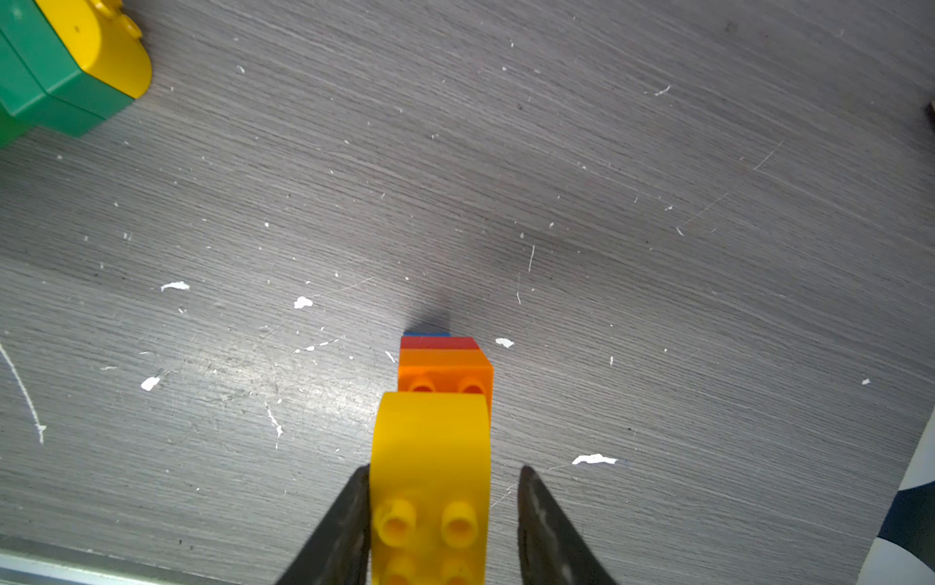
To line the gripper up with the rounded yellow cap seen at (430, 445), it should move 0.6 cm left and 2.1 cm up.
